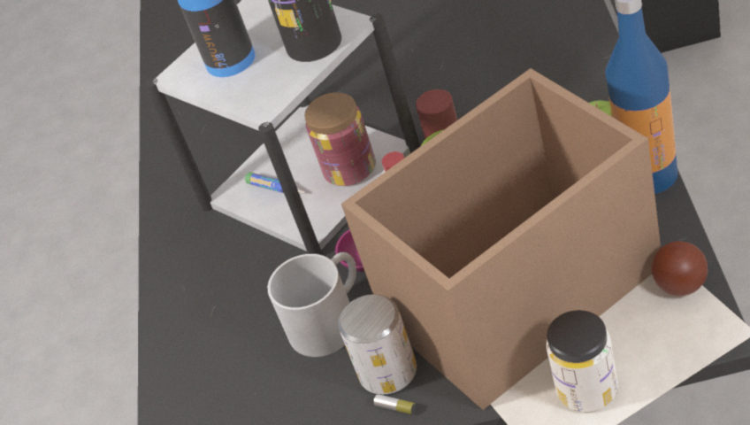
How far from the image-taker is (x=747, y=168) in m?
2.834

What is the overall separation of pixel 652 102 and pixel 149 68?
921mm

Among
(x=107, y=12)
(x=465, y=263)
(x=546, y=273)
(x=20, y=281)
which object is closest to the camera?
(x=546, y=273)

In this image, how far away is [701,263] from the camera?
1569 millimetres

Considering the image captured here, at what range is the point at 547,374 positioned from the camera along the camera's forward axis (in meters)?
1.573

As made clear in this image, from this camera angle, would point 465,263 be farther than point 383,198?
Yes

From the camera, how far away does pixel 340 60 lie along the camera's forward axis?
1706mm

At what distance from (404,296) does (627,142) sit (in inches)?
12.35

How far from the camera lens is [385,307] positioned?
155.8 cm

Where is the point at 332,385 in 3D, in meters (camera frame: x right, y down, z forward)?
(-0.052, 0.215, 1.637)

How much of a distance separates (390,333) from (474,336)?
0.367 feet

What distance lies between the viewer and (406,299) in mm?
1549

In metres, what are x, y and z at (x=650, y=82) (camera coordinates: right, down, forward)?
(0.336, -0.158, 1.603)

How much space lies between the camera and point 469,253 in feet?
5.611

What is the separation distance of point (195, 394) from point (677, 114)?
1.672 meters

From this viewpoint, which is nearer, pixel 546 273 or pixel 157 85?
pixel 546 273

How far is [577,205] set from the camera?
1.475 m
